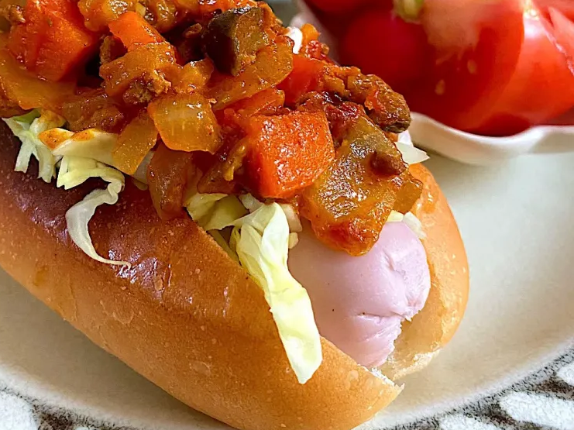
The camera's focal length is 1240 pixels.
Q1. Let's figure out how wide the pink sausage located at (364, 290) is.
[A] 10 cm
[B] 1 cm
[C] 3 cm
[D] 5 cm
A1. [C] 3 cm

Q2. Quick check: how far is the golden brown bun located at (162, 279) from the pink sausage located at (364, 290)?
[A] 4 cm
[B] 7 cm
A2. [A] 4 cm

